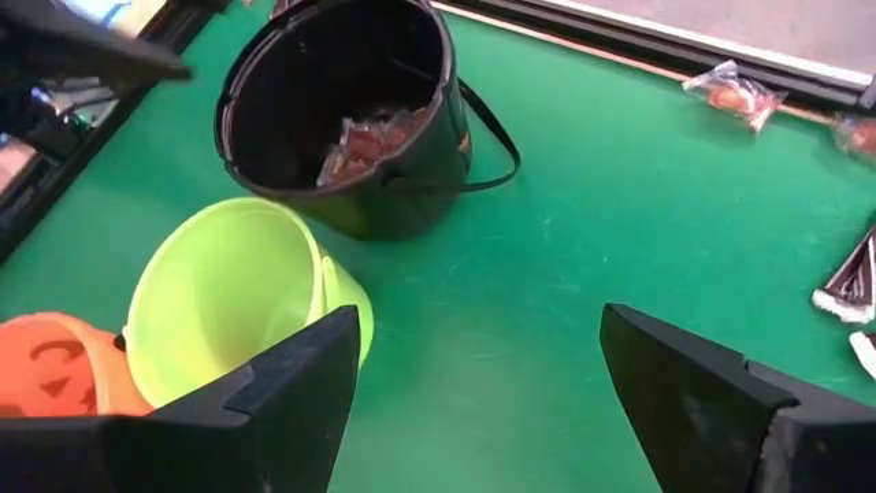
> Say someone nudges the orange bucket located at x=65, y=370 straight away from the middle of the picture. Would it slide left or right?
Left
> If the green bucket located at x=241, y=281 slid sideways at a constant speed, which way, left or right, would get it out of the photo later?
Right
